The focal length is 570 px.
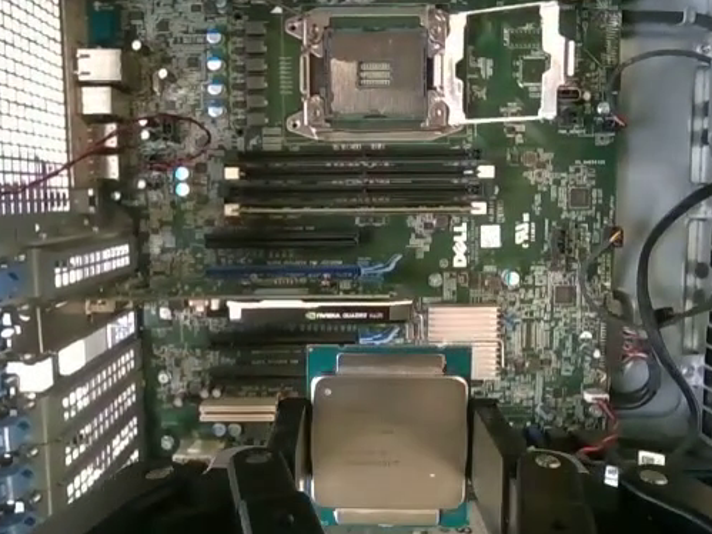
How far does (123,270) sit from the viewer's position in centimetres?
31.3

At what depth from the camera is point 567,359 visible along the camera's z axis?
0.35m

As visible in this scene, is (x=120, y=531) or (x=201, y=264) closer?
(x=120, y=531)

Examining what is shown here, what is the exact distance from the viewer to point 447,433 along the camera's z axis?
0.508 ft

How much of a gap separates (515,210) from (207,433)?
230mm

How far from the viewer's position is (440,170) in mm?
328

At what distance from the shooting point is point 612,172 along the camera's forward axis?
1.097 ft

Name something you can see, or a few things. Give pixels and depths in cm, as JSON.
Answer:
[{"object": "green motherboard", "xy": [544, 226], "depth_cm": 33.8}]

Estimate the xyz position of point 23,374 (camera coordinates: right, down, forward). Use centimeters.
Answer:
(-13.8, 4.5, 23.2)

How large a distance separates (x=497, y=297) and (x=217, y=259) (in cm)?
16.9

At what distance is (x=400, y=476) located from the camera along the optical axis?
156 mm

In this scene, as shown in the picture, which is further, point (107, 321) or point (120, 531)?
point (107, 321)

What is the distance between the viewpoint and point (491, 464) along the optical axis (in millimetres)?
131

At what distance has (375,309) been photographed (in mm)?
269

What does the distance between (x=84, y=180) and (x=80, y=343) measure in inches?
3.66

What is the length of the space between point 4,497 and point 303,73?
24.7 centimetres

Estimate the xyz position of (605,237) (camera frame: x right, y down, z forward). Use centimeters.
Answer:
(14.8, -1.7, 33.7)

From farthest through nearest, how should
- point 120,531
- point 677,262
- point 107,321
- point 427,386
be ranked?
point 677,262 > point 107,321 > point 427,386 > point 120,531
